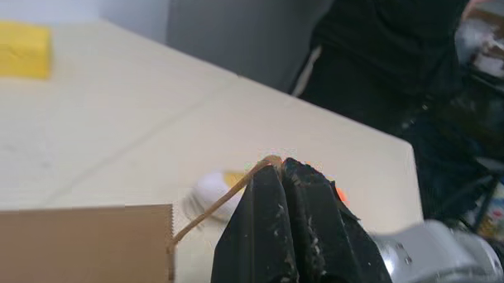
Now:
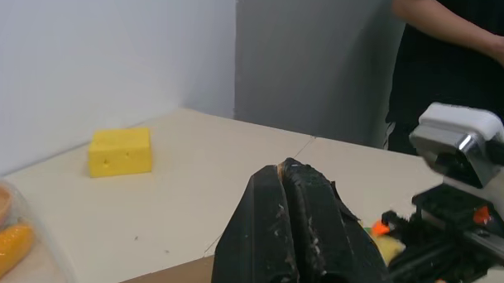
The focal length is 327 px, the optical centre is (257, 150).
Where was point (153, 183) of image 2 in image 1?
[45, 92]
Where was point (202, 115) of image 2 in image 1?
[123, 31]
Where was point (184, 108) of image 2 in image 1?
[104, 20]
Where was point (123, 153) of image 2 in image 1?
[10, 50]
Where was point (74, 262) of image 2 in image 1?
out of view
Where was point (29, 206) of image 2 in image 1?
out of view
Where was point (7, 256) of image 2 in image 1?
out of view
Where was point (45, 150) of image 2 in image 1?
out of view
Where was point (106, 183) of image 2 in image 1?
out of view
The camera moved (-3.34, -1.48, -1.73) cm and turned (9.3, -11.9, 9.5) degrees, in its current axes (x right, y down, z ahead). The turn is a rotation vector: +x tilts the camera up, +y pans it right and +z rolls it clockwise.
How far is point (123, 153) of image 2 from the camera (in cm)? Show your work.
Match in image 1: (10, 50)
Lens distortion: too large to triangulate
Estimated depth ~ 53.7 cm
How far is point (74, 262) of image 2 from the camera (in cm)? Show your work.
Match in image 1: out of view, so can't triangulate
Estimated depth ~ 36.7 cm
